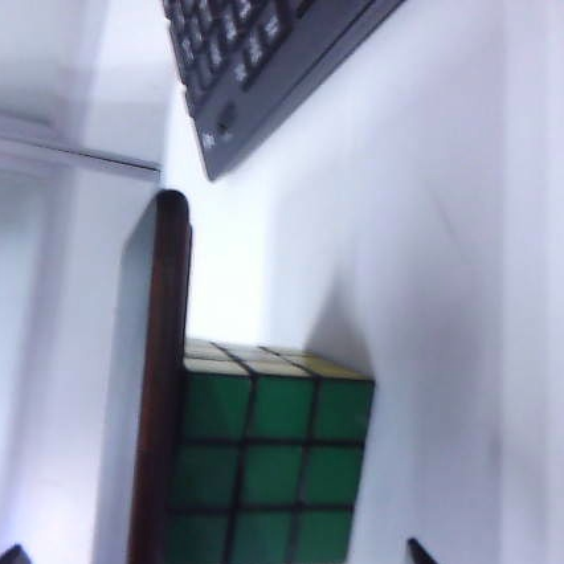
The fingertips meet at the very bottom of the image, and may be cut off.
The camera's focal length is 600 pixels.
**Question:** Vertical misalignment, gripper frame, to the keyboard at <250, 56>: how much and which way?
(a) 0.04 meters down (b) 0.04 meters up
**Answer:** (b)

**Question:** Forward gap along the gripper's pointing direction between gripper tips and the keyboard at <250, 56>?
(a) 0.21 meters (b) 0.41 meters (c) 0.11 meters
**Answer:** (a)

